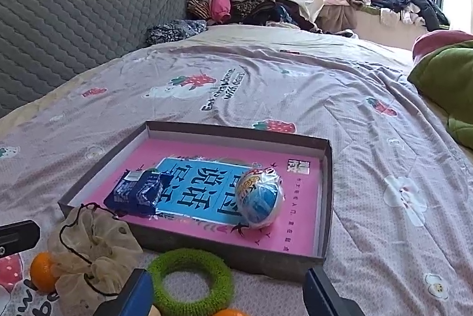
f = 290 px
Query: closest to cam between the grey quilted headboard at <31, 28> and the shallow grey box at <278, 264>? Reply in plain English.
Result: The shallow grey box, I think.
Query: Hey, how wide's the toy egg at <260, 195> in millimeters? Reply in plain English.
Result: Maybe 47 mm.
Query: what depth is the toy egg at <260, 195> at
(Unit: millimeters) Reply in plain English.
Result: Depth: 271 mm.
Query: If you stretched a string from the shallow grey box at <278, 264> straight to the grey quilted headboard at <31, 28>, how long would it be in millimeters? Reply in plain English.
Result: I get 1015 mm.
